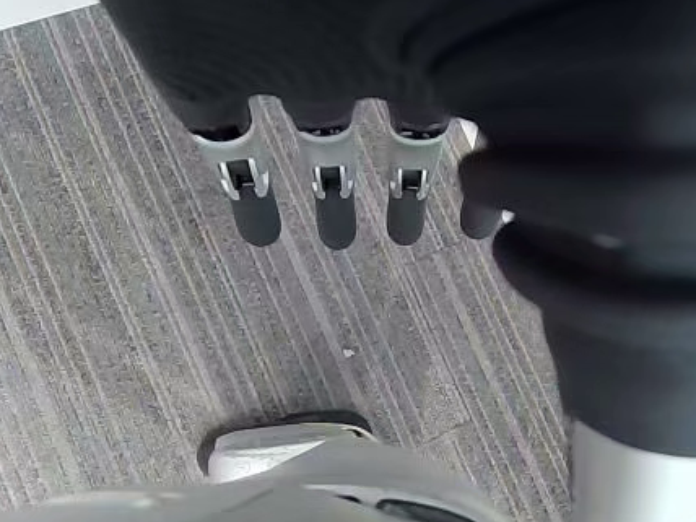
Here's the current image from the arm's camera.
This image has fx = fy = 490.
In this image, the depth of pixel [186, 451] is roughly 623 millimetres.
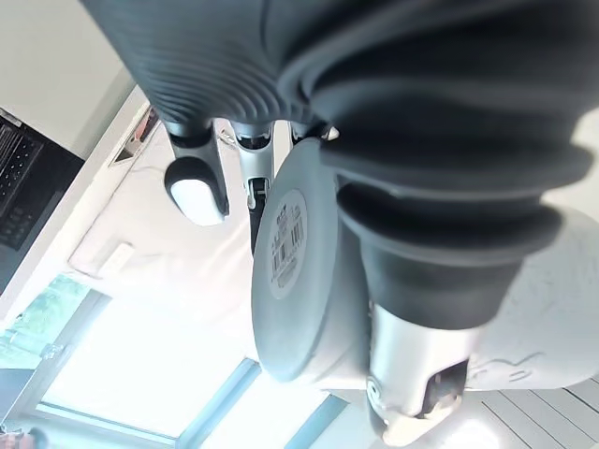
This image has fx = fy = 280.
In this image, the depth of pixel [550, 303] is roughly 121 millimetres.
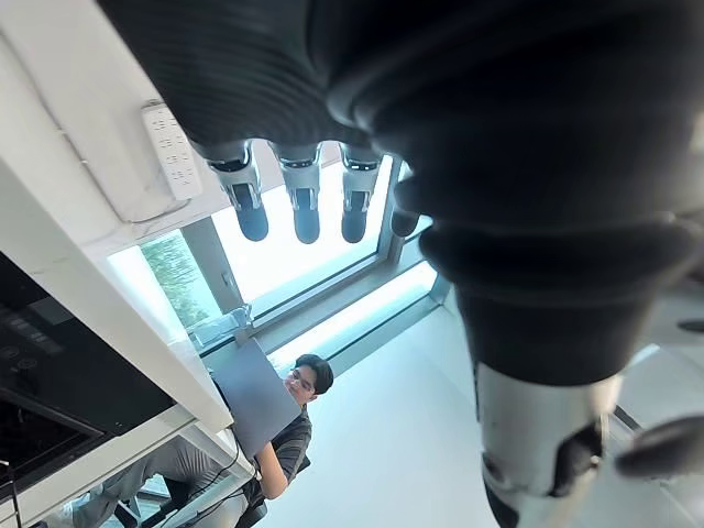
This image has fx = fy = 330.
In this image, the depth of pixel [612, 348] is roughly 94 millimetres.
